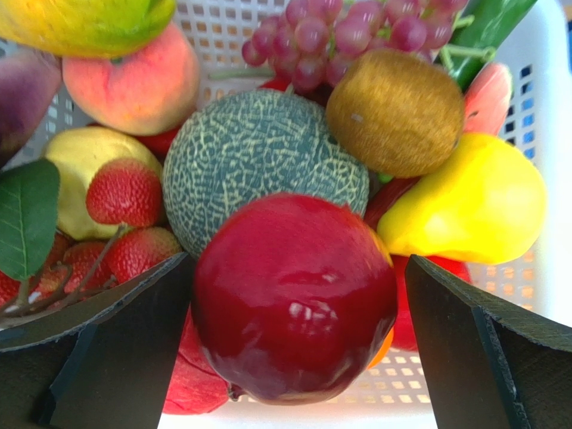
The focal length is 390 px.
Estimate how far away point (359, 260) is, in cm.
12.3
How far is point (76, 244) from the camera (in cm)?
22.4
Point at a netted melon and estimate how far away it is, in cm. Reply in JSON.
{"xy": [259, 156], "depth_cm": 18.1}
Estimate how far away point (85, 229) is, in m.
0.226
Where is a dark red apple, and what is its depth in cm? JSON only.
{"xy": [295, 295], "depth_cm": 11.3}
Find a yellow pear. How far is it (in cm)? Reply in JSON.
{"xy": [470, 201], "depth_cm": 18.9}
